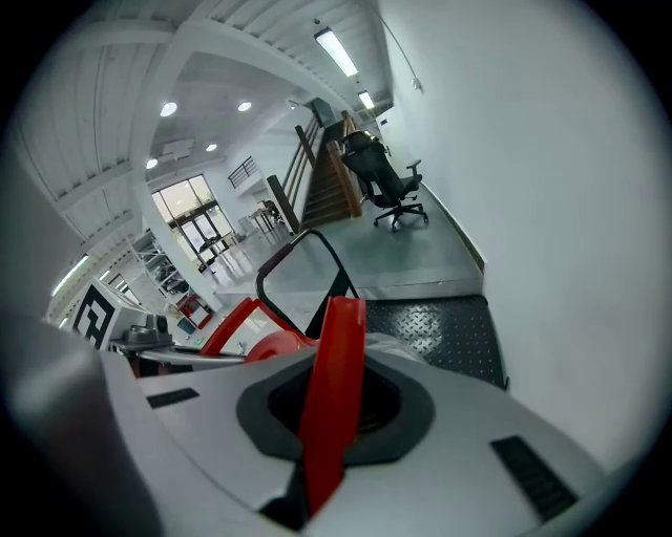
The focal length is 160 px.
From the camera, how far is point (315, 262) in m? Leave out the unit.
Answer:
1.79
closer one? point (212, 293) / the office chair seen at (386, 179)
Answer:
office chair seen at (386, 179)
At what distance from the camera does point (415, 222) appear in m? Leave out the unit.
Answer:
1.62
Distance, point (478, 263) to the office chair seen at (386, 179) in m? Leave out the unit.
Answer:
1.07
